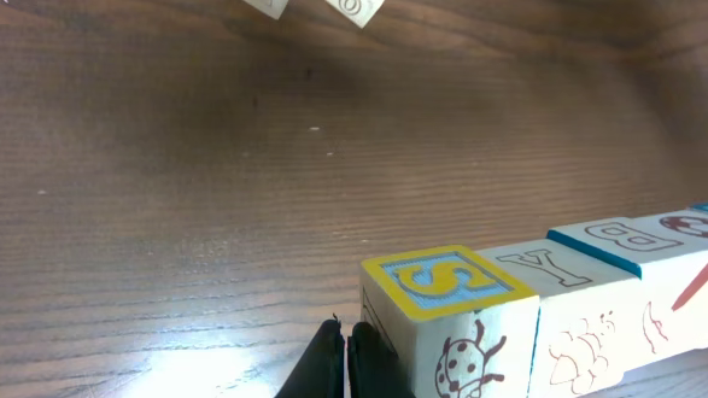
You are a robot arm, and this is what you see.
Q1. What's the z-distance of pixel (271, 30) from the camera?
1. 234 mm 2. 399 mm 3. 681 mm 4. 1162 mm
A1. 1. 234 mm

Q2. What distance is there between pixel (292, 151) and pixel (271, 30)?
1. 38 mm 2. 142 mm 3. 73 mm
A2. 3. 73 mm

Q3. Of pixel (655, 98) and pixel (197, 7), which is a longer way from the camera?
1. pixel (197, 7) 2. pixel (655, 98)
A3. 2. pixel (655, 98)

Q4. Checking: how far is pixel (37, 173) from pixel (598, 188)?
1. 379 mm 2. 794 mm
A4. 1. 379 mm

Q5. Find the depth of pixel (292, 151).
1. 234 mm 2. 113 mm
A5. 1. 234 mm

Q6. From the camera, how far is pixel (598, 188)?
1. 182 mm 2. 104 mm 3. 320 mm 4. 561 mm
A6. 3. 320 mm

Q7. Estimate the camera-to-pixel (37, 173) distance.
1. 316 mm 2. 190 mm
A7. 2. 190 mm

